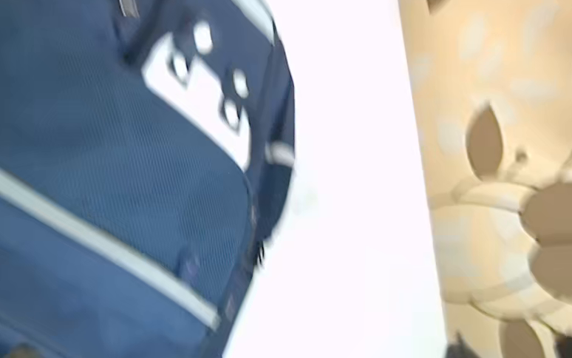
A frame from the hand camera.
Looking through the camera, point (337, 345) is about 22.9 inches away.
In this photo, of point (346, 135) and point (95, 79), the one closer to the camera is point (95, 79).
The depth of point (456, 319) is 32.7 inches.
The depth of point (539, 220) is 29.7 inches.
